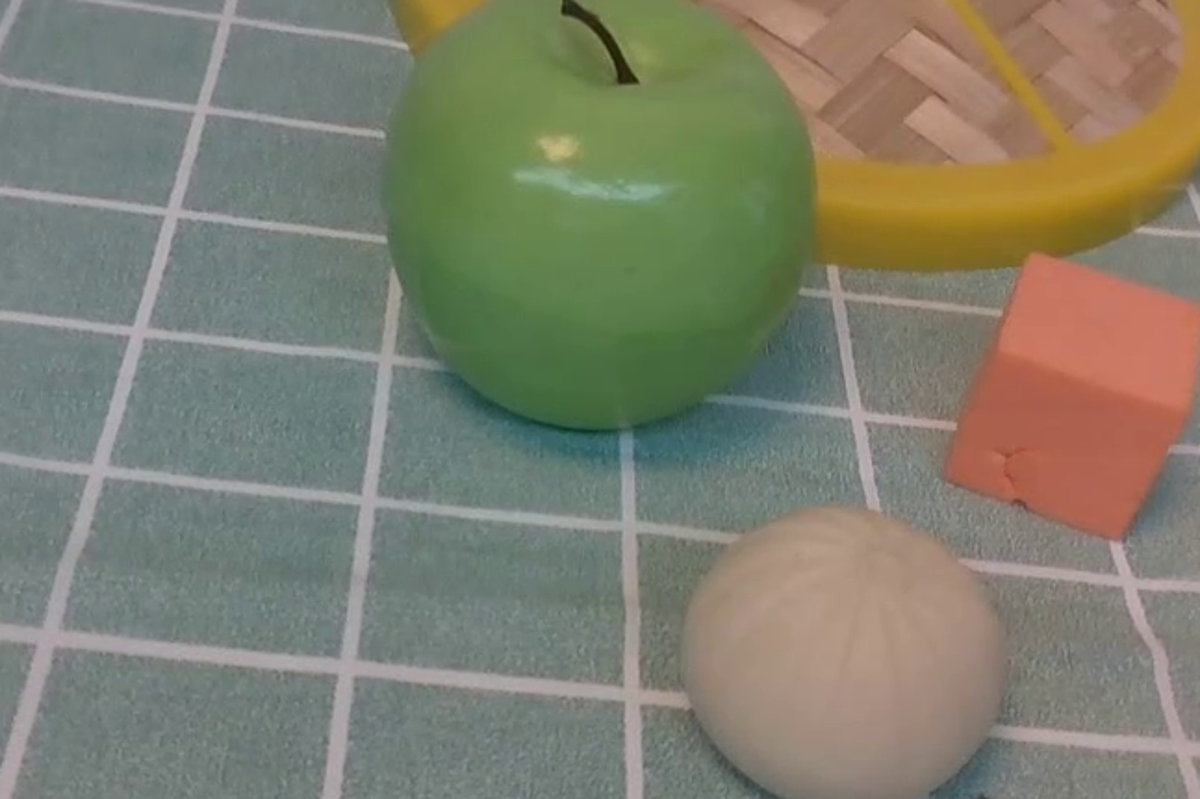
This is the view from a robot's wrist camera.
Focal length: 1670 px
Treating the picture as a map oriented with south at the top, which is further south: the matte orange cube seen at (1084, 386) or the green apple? The green apple
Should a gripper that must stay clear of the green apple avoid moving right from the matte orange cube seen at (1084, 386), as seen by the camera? No
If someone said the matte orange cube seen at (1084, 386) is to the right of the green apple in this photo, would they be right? Yes
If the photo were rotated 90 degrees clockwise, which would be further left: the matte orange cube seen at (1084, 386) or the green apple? The matte orange cube
